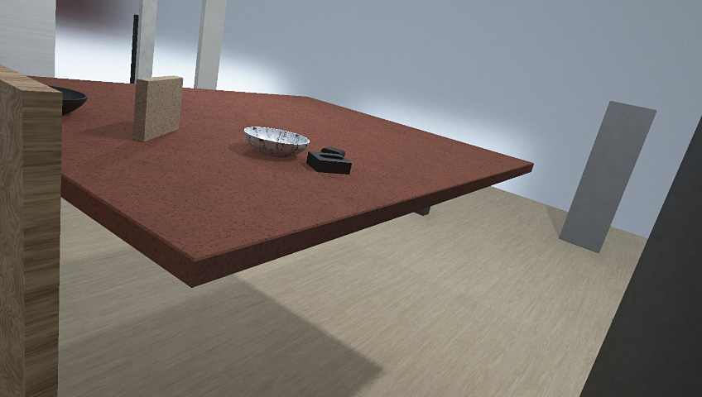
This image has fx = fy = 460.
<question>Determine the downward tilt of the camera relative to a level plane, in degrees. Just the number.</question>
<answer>17</answer>
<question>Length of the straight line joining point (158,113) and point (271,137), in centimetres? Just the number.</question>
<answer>20.4</answer>
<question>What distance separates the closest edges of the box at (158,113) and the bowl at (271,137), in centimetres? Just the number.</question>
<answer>12.9</answer>
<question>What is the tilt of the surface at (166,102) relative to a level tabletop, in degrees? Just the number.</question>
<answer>90</answer>
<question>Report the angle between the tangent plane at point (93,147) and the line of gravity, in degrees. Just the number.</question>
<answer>90</answer>
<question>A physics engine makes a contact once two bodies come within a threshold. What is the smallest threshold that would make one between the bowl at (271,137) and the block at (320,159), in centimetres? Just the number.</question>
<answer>0.9</answer>
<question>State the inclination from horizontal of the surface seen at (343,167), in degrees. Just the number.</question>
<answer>90</answer>
